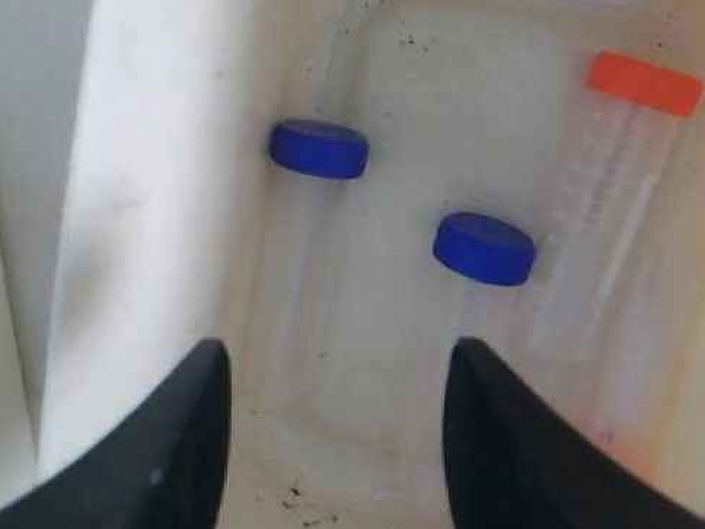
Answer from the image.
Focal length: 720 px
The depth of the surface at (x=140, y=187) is 0.161 m.
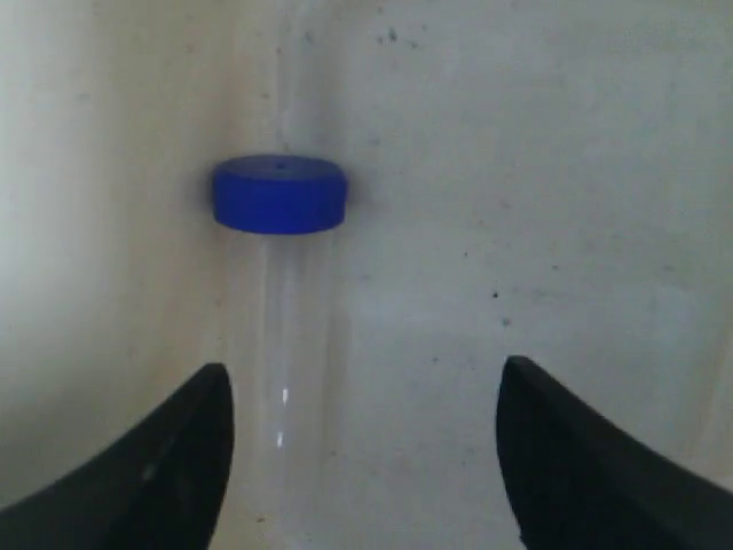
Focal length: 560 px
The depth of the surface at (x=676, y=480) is 0.075 m.
